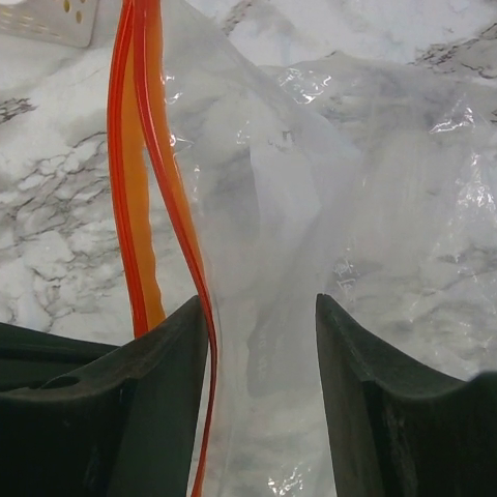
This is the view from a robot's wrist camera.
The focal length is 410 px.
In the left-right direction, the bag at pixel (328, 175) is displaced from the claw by 47 mm to the right.
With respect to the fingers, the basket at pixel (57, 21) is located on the left.
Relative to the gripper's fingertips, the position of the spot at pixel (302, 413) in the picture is lower.
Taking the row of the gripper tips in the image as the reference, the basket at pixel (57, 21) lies above it.
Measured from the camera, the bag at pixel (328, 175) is 311 mm away.
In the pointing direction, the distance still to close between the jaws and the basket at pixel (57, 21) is 218 mm.
